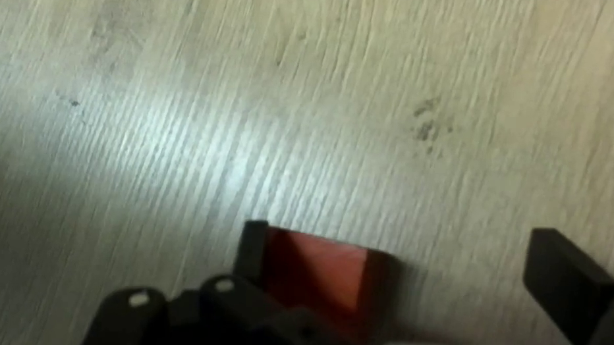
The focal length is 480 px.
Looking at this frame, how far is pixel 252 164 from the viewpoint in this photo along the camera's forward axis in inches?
8.18

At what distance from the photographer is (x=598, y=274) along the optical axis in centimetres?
12.6

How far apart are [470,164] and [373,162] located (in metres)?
0.037

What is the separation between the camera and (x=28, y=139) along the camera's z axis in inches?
9.19

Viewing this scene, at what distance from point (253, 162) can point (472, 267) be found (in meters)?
0.098

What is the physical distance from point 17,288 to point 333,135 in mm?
162

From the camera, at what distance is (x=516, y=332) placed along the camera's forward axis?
0.576 ft

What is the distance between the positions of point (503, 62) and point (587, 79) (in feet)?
0.101

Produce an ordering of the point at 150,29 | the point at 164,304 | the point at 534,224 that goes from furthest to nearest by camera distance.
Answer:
1. the point at 150,29
2. the point at 534,224
3. the point at 164,304

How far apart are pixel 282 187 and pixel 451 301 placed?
0.264ft

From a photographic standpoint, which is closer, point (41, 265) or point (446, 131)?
point (446, 131)

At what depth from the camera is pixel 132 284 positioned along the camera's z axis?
0.209 meters

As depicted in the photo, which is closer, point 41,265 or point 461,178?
point 461,178

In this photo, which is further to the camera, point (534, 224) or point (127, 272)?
point (127, 272)

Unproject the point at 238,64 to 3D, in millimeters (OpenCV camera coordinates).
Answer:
(-31, -48, 218)

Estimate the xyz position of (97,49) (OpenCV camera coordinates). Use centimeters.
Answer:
(-10.2, -5.9, 23.6)

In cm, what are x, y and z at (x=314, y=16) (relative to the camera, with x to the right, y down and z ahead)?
(0.3, -6.8, 21.5)

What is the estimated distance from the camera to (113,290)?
0.210 m

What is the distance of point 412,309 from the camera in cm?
18.4

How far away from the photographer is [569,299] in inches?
5.30

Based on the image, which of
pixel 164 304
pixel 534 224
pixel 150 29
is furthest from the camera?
pixel 150 29

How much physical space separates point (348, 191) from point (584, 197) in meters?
0.086

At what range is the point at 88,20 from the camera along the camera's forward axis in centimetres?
24.1
